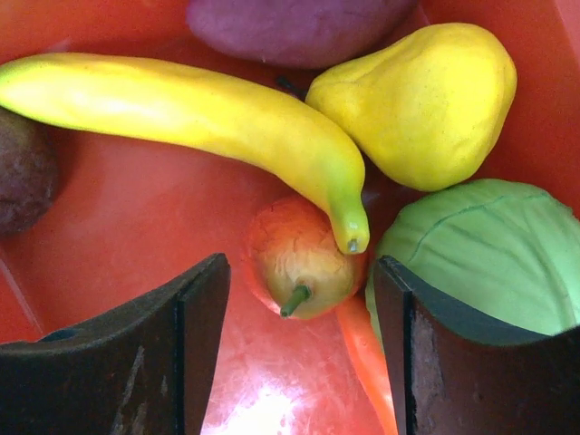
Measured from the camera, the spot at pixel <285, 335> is 0.211 meters away.
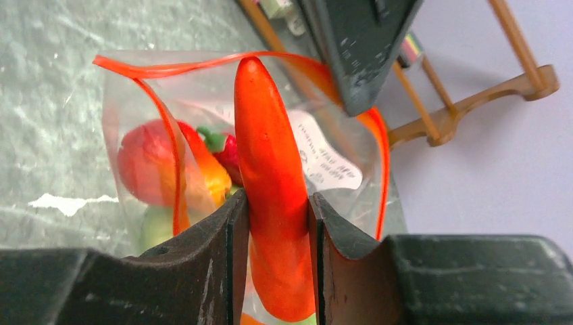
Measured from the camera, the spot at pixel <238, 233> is 0.107 meters away.
